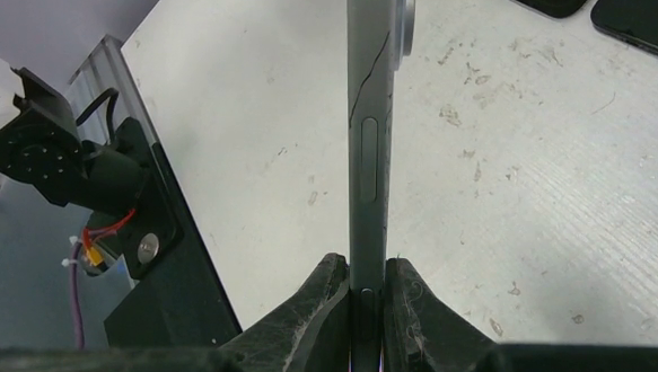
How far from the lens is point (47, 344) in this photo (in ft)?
1.770

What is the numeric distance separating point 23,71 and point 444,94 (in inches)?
13.75

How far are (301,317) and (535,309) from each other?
8.30 inches

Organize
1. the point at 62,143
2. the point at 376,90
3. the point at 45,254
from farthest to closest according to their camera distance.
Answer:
the point at 45,254 → the point at 62,143 → the point at 376,90

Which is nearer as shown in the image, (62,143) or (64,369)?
(64,369)

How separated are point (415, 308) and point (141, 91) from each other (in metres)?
0.584

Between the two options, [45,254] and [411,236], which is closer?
[411,236]

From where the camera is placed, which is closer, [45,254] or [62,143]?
[62,143]

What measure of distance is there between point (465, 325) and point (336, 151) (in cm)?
30.7

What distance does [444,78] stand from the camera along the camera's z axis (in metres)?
0.352

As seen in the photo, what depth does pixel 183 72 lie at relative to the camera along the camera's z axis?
56.8 centimetres

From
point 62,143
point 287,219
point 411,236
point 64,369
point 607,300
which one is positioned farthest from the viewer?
point 62,143

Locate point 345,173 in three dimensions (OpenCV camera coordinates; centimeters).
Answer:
(1.4, -1.0, 37.6)

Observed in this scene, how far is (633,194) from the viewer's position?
0.821ft

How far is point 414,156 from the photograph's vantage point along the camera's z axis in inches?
13.55

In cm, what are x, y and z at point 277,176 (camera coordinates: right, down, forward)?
(-4.2, -0.8, 42.1)

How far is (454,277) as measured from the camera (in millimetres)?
295

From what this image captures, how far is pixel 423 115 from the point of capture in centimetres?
35.2

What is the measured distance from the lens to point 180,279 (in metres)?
0.445

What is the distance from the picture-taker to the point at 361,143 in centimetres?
9.1

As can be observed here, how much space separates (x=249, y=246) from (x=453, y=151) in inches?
7.34

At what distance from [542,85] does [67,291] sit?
0.518 m

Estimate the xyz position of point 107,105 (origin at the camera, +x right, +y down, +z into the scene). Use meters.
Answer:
(-0.248, -0.091, 0.582)
